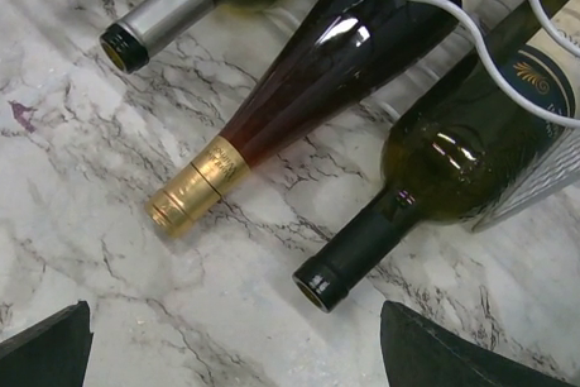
- Sliding the gold cap near (219, 168) away from the wine bottle near (466, 141)? Push it right or left, as the camera sees it?
- Left
- If a cover slid in from the right edge of the image, would the gold cap near (219, 168) be hidden after or before the wine bottle near (466, 141)?
- After
